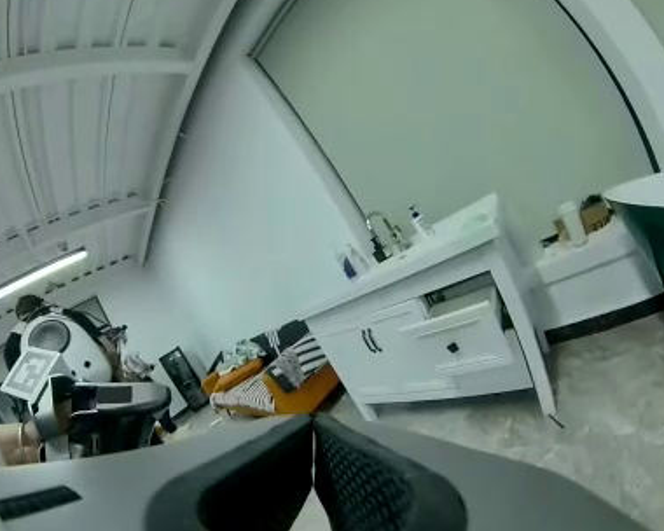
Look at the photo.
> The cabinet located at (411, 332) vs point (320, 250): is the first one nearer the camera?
yep
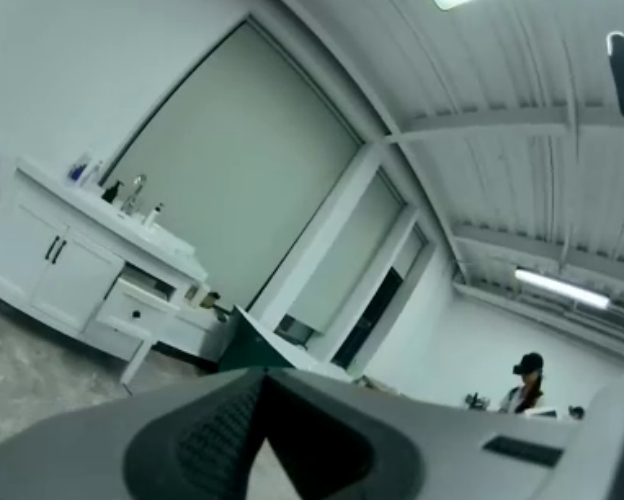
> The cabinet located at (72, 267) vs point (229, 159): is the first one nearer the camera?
yep
